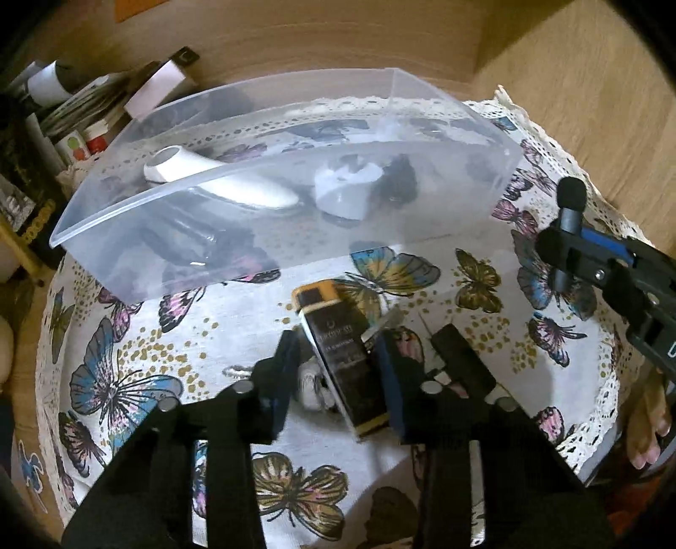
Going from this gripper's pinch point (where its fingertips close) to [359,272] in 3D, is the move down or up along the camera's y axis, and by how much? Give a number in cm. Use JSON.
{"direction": "up", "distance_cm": 3.5}

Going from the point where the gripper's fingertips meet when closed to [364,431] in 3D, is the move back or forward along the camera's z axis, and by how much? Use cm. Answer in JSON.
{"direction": "back", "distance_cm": 3.6}

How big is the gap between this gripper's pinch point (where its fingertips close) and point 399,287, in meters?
0.046

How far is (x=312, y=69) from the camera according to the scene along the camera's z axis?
0.269m

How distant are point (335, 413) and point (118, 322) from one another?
0.486 ft

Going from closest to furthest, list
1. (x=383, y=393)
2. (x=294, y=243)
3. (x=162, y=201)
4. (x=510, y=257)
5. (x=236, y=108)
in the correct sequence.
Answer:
1. (x=162, y=201)
2. (x=383, y=393)
3. (x=294, y=243)
4. (x=510, y=257)
5. (x=236, y=108)

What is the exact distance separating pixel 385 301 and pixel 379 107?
9.47 inches

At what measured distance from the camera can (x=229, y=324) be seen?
0.129 m

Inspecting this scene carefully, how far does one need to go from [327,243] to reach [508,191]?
0.194 metres

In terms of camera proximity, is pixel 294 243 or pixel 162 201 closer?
pixel 162 201

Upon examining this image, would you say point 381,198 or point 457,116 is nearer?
point 381,198

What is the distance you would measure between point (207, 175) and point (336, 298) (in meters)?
0.082

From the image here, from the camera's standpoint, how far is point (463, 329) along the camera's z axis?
131 mm

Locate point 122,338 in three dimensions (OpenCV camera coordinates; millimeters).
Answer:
(-136, 42, 118)

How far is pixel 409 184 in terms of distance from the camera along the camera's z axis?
11.6 centimetres

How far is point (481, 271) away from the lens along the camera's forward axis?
0.153m

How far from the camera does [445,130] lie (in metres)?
0.163

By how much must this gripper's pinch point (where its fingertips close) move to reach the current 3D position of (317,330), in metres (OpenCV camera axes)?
(-0.009, -0.008, -0.015)

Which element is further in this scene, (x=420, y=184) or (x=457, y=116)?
(x=457, y=116)

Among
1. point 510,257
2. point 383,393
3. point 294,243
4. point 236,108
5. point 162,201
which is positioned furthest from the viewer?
point 236,108

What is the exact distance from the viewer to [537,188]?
21.3 centimetres

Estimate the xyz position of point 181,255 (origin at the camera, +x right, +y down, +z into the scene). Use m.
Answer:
(-0.079, -0.008, 0.113)

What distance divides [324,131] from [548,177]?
0.934 ft

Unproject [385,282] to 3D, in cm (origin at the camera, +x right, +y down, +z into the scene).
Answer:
(2.7, 0.6, 14.6)

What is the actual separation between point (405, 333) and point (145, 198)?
0.448ft

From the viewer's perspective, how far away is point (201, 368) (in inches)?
4.52

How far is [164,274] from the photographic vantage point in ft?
0.394
